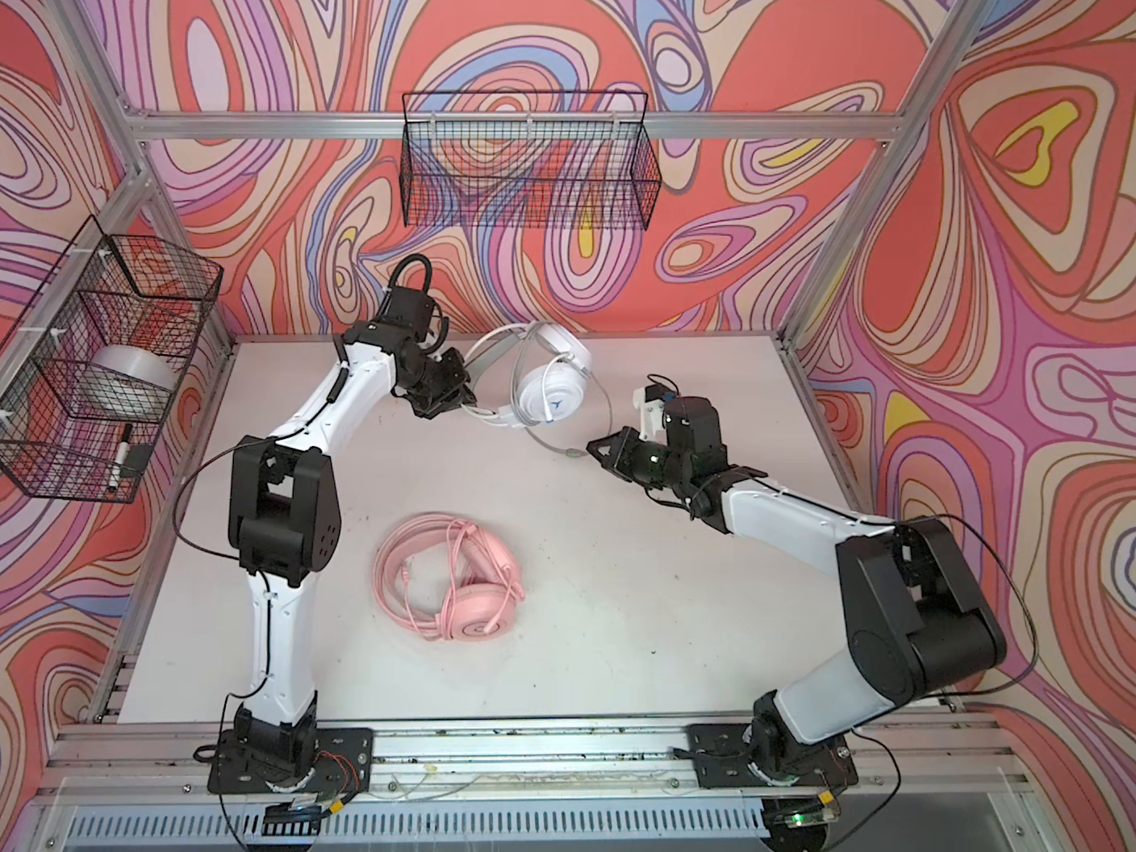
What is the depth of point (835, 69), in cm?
88.6
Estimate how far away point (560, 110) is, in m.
0.95
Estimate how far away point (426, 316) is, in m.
0.81
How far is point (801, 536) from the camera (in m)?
0.57
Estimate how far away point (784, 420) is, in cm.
110.8
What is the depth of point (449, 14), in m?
0.84
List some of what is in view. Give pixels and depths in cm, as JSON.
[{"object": "pink headphones", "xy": [486, 597], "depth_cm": 79.4}, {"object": "grey tape roll", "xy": [147, 367], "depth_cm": 75.1}]
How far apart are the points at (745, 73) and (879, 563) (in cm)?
74.7
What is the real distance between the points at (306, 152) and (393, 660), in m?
0.81
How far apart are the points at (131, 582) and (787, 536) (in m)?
0.94
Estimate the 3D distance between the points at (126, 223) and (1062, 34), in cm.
123.0
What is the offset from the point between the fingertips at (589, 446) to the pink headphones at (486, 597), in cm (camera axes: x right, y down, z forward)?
-16.3, 19.1, -13.2
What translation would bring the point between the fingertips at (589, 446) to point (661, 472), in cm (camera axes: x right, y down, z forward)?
7.5, 2.4, -12.3
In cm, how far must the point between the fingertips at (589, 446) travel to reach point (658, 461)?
14.9
